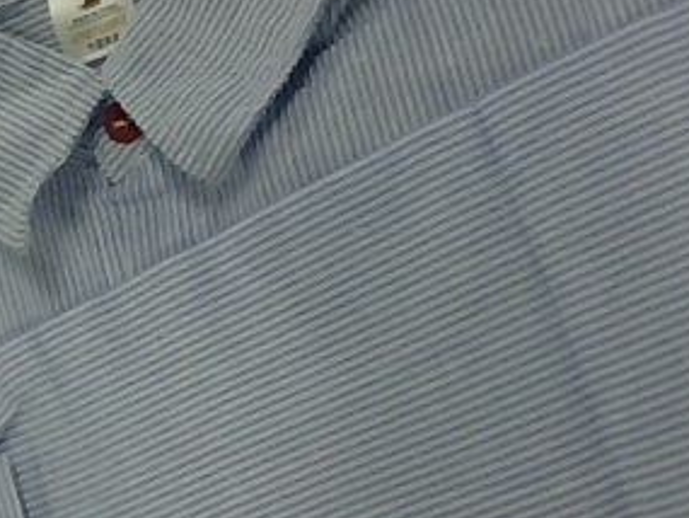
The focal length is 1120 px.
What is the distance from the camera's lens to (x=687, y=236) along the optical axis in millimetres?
265

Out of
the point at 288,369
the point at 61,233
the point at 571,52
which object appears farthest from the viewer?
the point at 61,233

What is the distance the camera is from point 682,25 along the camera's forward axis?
0.265m

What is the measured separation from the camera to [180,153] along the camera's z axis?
0.286 metres

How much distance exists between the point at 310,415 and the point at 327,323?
24 millimetres

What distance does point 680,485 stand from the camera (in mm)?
267

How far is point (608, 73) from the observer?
270 millimetres

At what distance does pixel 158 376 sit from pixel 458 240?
0.090 metres

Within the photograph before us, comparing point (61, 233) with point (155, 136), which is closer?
point (155, 136)

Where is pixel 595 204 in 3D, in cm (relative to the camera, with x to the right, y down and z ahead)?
(5.9, -1.3, 27.1)

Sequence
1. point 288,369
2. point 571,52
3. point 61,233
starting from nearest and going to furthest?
point 571,52, point 288,369, point 61,233

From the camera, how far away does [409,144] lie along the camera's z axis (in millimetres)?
282

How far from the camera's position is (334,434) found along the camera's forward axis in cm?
29.0

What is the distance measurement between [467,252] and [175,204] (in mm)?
82

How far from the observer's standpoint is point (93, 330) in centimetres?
30.9

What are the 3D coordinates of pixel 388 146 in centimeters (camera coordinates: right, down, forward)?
(1.1, -2.9, 28.4)

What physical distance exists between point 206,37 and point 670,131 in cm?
11.9

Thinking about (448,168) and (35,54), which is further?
(35,54)

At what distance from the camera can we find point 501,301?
278 mm

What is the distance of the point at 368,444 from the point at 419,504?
0.019m

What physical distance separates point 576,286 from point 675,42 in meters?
0.062

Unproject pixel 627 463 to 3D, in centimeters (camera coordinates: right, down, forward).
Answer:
(6.5, 4.7, 27.0)

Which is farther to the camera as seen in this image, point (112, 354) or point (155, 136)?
point (112, 354)
